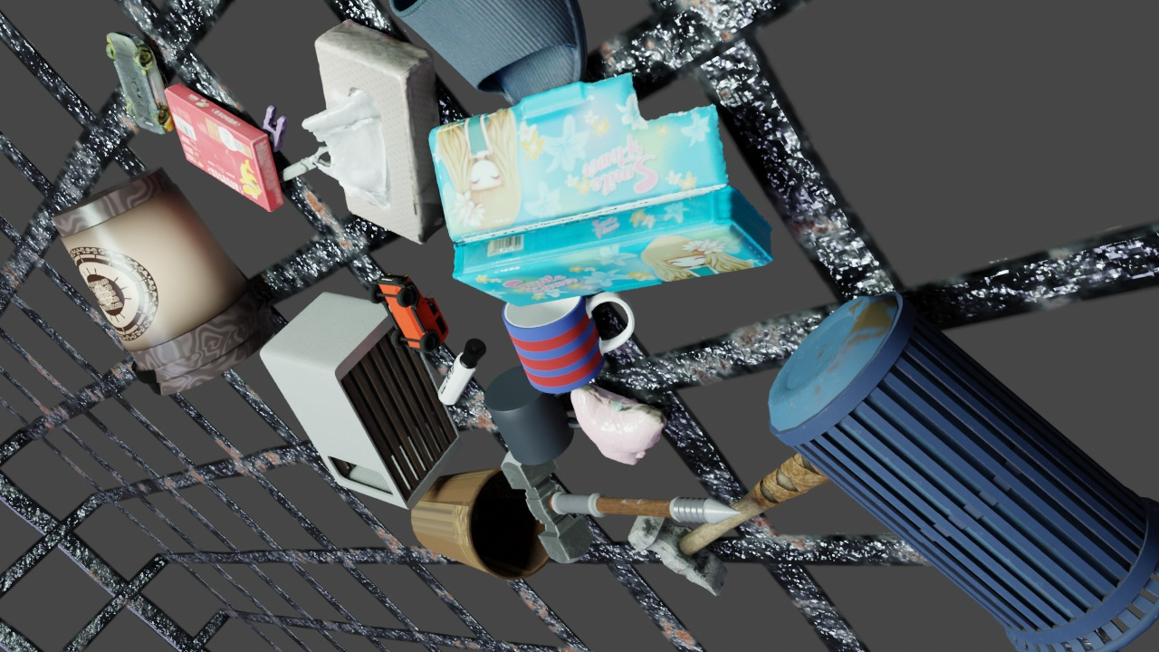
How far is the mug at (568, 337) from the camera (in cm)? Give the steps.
Endpoints: (503, 321), (634, 321)
Physical size ≈ 11.8 cm
Size in the image = 634 - 503 = 131 px
Focal length ≈ 830 px
Distance from the camera = focal length * physical size / size in the image = 830 * 11.8 / 131 = 74.8 cm
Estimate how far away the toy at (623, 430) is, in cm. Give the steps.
Endpoints: (570, 395), (663, 429)
Physical size ≈ 9.8 cm
Size in the image = sqrt((663 - 570)^2 + (429 - 395)^2) = 99 px
Distance from the camera = focal length * physical size / size in the image = 830 * 9.8 / 99 = 82.2 cm
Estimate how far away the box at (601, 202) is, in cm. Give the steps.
Endpoints: (453, 278), (768, 223)
Physical size ≈ 22.9 cm
Size in the image = sqrt((768 - 453)^2 + (278 - 223)^2) = 320 px
Distance from the camera = focal length * physical size / size in the image = 830 * 22.9 / 320 = 59.4 cm
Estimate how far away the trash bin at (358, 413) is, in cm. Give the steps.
Endpoints: (306, 306), (424, 493)
Physical size ≈ 25.8 cm
Size in the image = sqrt((424 - 306)^2 + (493 - 306)^2) = 221 px
Distance from the camera = focal length * physical size / size in the image = 830 * 25.8 / 221 = 96.9 cm
